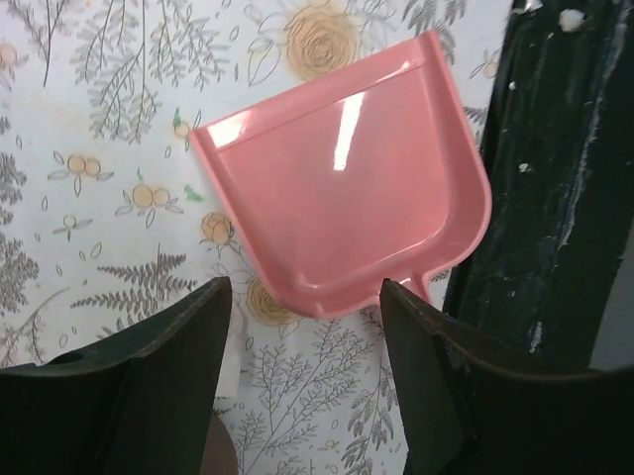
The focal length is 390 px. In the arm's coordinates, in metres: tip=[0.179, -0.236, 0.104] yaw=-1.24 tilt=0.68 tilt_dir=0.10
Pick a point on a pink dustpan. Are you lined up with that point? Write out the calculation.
Pink dustpan: at (349, 177)
Spot straight below the gripper: (281, 239)
Error right in the picture ~ 0.040 m
Error up in the picture ~ 0.037 m
Picture right, in the arm's axes = (cos(yaw), sin(yaw)) = (cos(-1.24), sin(-1.24)) = (0.325, -0.946)
Picture up, in the arm's axes = (-sin(yaw), cos(yaw)) = (0.946, 0.325)
Move = error right * picture right + error up * picture up = 0.040 * (0.325, -0.946) + 0.037 * (0.946, 0.325) = (0.048, -0.026) m
Target = tip + move = (0.179, -0.236) + (0.048, -0.026) = (0.227, -0.262) m
Distance to move = sqrt(0.048**2 + (-0.026)**2) = 0.055 m
Lined up (within 0.02 m)? 0.055 >= 0.02, so no
